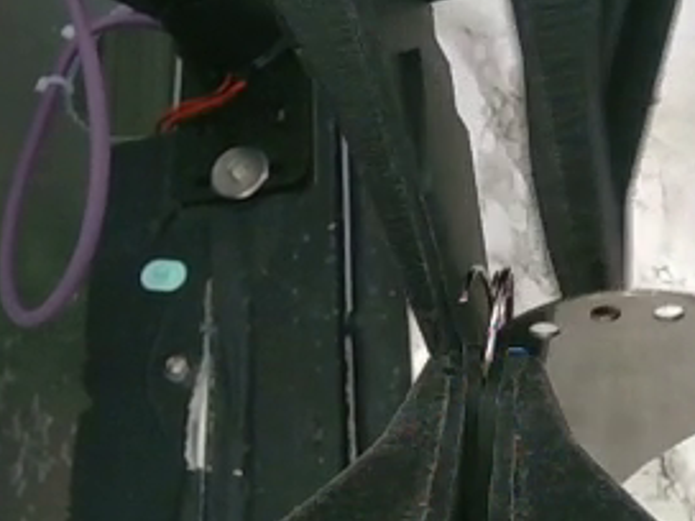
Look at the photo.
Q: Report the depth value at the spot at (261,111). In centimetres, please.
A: Roughly 52.3 cm.
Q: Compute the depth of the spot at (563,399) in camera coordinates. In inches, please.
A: Roughly 6.2 in.
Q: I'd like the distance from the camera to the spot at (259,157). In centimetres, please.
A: Roughly 51.0 cm.
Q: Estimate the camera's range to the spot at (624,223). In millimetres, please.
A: Roughly 143 mm.
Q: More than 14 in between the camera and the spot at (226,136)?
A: Yes.
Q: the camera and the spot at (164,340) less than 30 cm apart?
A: No.
